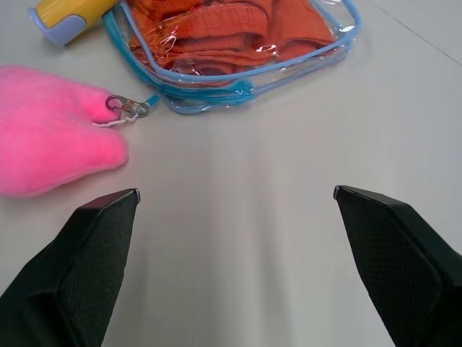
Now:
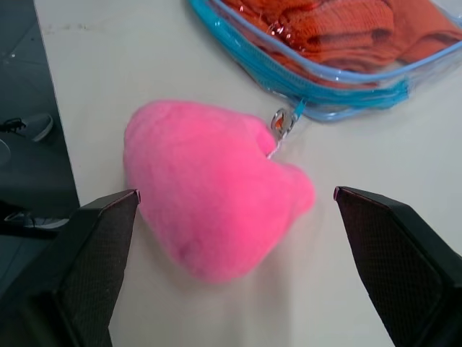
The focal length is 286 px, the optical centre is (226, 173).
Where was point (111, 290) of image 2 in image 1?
on the gripper
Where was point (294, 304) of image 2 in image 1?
hidden
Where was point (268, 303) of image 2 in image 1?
hidden
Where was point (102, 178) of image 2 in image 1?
out of view
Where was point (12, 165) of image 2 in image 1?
out of view
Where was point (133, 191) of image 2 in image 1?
on the gripper
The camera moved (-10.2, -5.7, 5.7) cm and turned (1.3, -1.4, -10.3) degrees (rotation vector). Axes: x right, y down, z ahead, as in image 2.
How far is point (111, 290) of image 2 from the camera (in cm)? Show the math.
Same point in image 1: it moves with the camera, so can't triangulate
Estimated depth ≈ 7.7 cm
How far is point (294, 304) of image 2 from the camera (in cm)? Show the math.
Same point in image 1: hidden, so can't triangulate
Estimated depth ≈ 14.7 cm
